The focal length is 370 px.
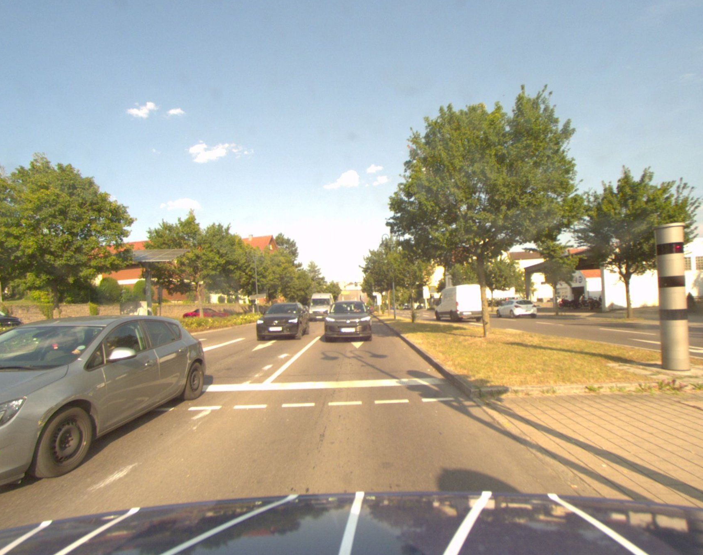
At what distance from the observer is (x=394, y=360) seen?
1011 cm

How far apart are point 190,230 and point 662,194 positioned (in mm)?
28016

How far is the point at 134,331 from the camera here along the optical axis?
5103mm

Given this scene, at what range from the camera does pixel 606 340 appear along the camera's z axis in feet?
41.5

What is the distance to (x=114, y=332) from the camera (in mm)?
4825

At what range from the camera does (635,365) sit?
7737 millimetres

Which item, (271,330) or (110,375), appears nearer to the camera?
(110,375)

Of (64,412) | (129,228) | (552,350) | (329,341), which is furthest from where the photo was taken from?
(129,228)

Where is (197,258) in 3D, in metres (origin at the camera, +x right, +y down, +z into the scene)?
(-11.74, -1.32, 29.11)

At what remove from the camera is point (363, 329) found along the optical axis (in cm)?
1454

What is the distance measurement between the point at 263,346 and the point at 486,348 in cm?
843

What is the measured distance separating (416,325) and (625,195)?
44.7 feet

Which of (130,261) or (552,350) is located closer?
(552,350)

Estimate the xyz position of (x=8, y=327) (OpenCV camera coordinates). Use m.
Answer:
(-15.70, 2.34, 17.46)

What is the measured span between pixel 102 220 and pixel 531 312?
26.5 m

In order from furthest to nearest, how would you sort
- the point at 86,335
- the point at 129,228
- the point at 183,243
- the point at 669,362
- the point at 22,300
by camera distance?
1. the point at 22,300
2. the point at 183,243
3. the point at 129,228
4. the point at 669,362
5. the point at 86,335

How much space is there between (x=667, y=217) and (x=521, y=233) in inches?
569

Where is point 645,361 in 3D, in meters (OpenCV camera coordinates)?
(6.56, 1.88, 8.06)

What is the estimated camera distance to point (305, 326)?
17666 mm

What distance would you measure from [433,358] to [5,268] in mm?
19071

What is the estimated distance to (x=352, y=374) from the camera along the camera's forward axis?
27.5 ft

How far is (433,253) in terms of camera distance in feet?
40.9

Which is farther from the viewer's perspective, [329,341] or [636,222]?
[636,222]
